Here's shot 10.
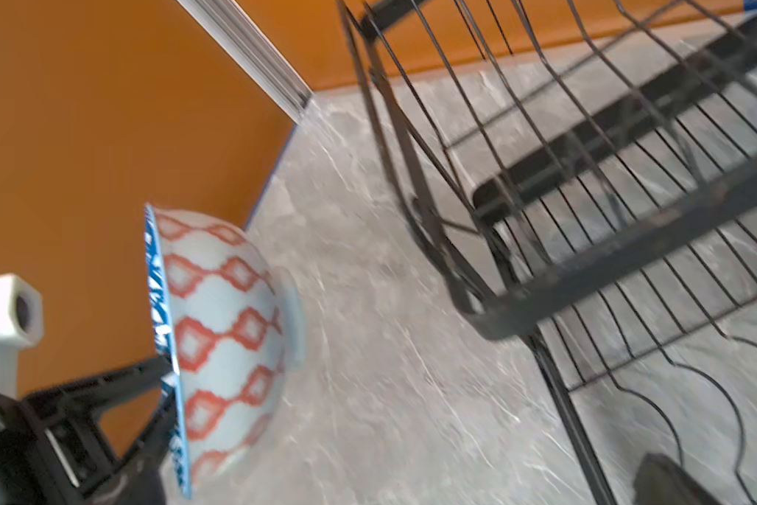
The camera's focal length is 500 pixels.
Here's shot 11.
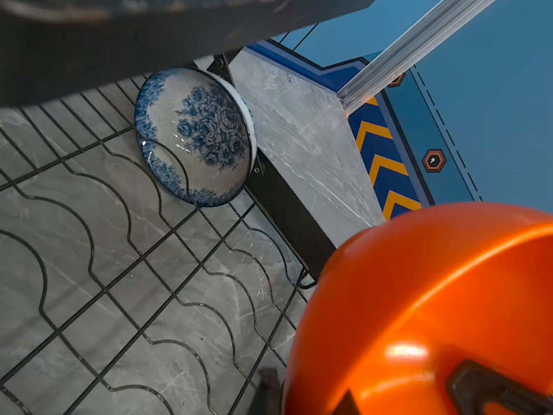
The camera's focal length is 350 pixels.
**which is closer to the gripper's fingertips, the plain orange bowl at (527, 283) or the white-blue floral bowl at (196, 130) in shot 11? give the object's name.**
plain orange bowl

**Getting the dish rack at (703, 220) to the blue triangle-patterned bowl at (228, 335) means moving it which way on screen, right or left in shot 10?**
left

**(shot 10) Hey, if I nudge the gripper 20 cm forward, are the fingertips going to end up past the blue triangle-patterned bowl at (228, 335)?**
yes

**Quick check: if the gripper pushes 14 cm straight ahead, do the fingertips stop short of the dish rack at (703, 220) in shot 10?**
no

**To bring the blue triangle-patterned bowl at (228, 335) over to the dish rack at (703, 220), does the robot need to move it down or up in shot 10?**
up

